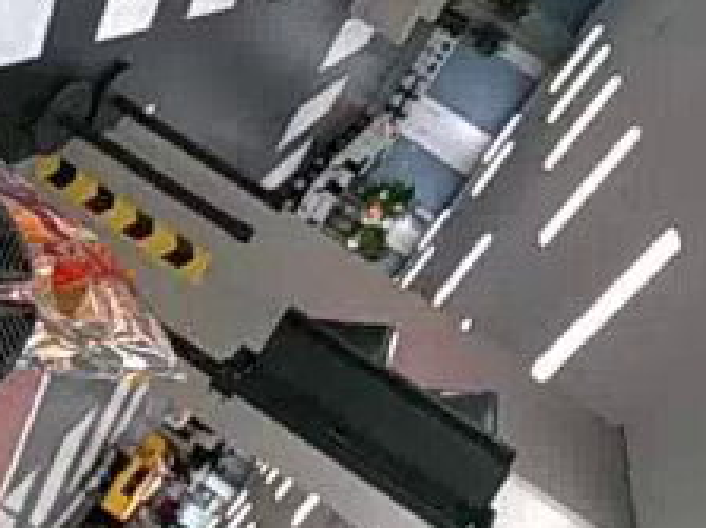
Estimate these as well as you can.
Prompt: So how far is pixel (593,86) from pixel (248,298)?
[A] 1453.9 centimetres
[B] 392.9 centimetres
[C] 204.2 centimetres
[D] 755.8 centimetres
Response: D

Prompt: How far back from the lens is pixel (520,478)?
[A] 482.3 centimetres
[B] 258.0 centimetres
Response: B

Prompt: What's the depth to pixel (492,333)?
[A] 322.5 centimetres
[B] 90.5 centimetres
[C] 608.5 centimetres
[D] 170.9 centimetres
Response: C

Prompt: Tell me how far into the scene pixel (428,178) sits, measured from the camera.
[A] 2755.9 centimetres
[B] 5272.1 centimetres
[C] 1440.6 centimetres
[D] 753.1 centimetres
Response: C

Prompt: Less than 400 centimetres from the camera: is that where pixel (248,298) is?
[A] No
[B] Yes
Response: B

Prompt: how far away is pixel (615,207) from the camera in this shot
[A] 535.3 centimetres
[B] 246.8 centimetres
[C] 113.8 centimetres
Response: A

